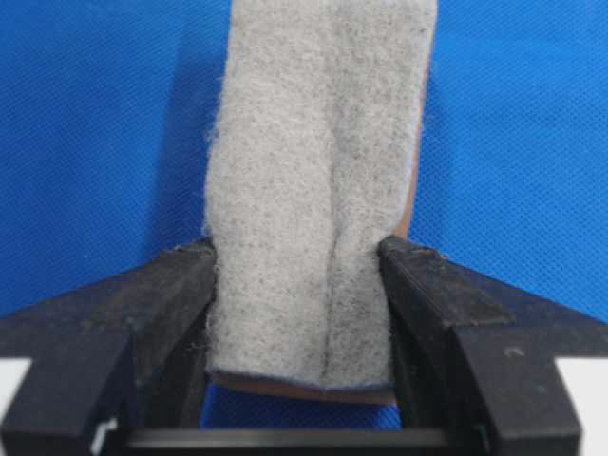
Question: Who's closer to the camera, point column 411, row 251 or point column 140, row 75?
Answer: Point column 411, row 251 is closest.

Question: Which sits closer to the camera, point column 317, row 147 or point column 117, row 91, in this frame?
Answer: The closer one is point column 317, row 147.

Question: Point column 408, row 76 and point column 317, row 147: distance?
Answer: Roughly 2.9cm in a straight line.

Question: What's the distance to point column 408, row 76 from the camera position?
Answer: Looks like 15.0cm.

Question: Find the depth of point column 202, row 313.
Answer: Roughly 14.8cm.

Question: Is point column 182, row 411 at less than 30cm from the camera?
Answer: yes

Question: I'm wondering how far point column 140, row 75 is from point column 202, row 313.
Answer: About 9.0cm, straight-line.

